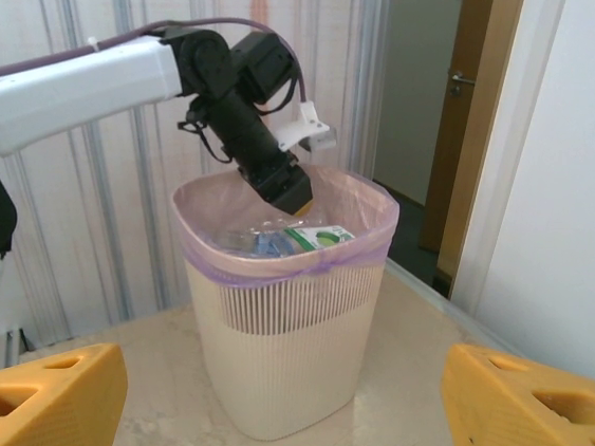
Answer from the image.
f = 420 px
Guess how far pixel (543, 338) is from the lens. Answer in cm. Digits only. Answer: 75.0
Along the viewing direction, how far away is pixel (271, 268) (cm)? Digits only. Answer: 40.7
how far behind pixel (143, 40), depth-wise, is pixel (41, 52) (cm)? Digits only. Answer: 18.9
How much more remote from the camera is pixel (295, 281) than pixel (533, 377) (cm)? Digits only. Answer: 35.4
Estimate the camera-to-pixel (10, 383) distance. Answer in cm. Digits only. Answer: 7.1
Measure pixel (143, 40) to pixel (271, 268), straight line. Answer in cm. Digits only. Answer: 24.8
